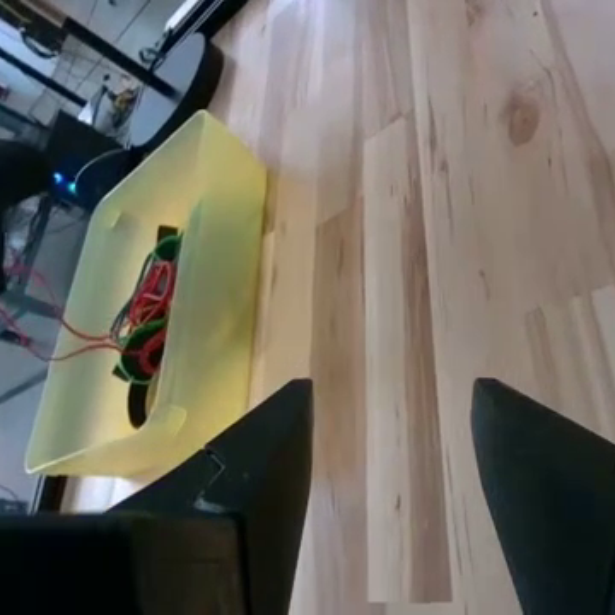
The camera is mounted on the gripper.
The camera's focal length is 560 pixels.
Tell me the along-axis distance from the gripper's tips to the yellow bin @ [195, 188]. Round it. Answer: That'd be 30 centimeters.
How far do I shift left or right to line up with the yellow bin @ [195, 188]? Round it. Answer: About 12 centimeters to the left.
